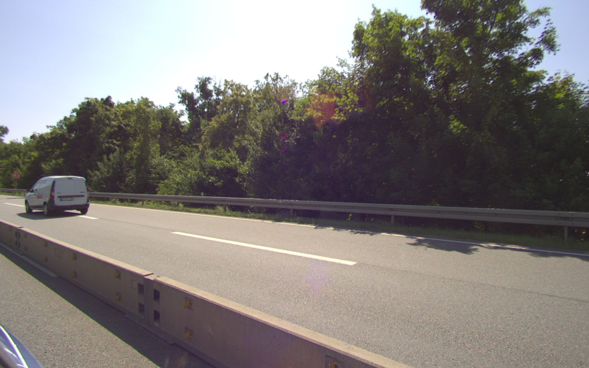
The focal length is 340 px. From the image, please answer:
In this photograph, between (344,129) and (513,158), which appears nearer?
(513,158)

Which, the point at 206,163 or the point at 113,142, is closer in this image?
the point at 206,163

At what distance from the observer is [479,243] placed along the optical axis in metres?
8.00

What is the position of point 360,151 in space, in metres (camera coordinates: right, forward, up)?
(2.68, 13.82, 1.30)

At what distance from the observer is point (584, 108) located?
35.4ft

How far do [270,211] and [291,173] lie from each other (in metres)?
2.07

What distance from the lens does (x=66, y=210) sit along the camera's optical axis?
13.2 meters

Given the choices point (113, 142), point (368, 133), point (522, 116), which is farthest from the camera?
point (113, 142)

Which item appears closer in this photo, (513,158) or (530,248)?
(530,248)

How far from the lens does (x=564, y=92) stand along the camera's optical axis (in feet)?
43.9

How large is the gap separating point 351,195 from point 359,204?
0.48m

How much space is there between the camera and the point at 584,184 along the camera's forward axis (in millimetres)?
9128

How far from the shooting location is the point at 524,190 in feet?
30.6

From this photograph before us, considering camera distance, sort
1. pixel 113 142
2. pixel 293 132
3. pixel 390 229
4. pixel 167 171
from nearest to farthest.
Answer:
pixel 390 229 → pixel 293 132 → pixel 167 171 → pixel 113 142

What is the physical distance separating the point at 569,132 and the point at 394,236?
5.46 meters

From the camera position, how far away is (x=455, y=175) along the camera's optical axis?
11.0 m

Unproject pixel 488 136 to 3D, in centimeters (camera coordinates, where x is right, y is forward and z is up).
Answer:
(554, 985, 134)

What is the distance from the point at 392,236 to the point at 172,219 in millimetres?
8738

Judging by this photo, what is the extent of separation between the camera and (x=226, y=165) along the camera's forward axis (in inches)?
761

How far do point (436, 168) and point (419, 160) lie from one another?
2.05ft

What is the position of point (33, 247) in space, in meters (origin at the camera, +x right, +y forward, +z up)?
(-4.96, 6.22, -1.18)

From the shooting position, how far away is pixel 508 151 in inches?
390

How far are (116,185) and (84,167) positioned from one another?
477 inches
